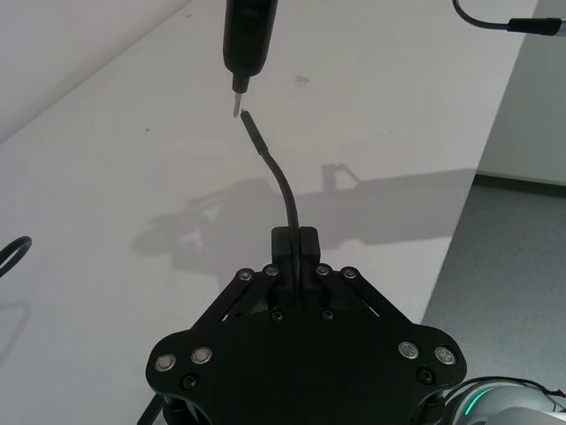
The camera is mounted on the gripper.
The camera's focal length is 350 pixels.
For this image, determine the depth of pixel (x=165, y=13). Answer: I'd say 627 mm.
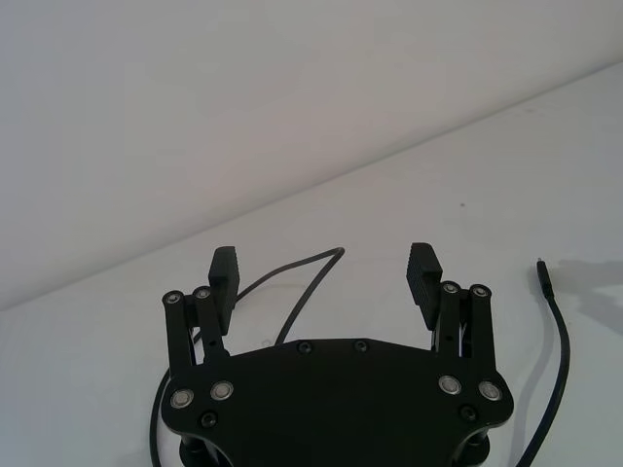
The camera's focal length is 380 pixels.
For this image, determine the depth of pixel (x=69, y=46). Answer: I'd say 343 mm.
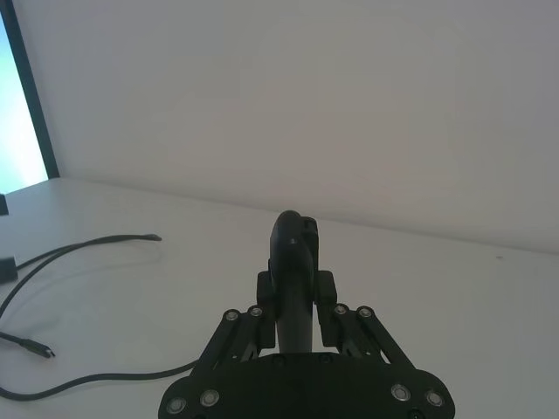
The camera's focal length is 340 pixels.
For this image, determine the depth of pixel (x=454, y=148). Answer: I'd say 500 mm.
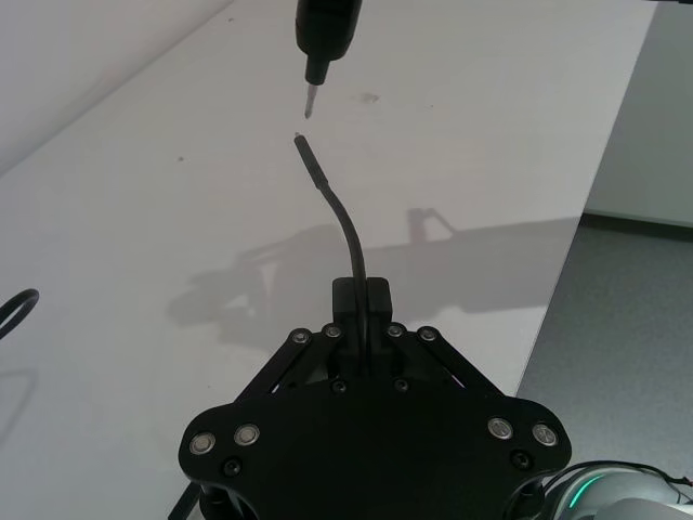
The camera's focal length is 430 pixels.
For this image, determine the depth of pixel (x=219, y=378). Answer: I'd say 276 mm.
